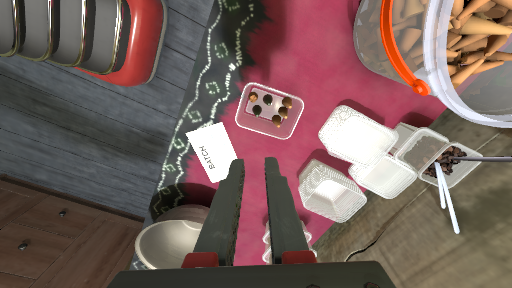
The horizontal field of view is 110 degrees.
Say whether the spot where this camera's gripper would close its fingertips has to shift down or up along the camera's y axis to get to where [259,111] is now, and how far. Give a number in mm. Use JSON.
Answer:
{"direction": "up", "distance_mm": 76}

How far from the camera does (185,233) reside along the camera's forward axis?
0.464 meters

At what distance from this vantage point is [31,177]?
1332 millimetres

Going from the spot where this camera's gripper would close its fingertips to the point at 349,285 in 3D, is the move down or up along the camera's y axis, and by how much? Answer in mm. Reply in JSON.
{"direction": "down", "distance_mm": 17}

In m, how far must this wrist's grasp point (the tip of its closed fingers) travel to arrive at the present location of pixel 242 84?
0.193

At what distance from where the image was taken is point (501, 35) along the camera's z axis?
208 millimetres

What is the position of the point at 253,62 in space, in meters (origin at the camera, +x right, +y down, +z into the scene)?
(-0.004, -0.134, 0.299)

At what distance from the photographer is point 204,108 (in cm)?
33.3

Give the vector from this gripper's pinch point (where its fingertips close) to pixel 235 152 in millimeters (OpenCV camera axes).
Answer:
(-41, -3, 207)

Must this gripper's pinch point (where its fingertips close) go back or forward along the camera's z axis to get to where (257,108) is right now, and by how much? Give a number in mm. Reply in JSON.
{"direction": "forward", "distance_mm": 148}

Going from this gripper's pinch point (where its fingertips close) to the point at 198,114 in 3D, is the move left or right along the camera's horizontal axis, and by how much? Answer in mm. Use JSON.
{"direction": "left", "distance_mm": 106}

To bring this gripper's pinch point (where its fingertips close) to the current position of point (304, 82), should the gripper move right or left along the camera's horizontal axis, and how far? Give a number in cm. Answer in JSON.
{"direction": "right", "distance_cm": 8.5}

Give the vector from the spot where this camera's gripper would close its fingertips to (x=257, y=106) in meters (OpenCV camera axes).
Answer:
(0.004, -0.087, 0.155)

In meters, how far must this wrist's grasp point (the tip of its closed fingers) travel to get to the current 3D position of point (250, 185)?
0.257

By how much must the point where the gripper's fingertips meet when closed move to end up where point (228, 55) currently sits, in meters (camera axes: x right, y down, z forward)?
(-0.043, -0.164, 0.127)

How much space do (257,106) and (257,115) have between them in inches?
1.23

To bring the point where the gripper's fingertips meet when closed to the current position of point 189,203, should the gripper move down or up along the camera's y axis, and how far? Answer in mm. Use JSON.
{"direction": "down", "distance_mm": 123}

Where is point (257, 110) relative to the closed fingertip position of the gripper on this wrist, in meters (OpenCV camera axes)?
(0.004, -0.077, 0.142)
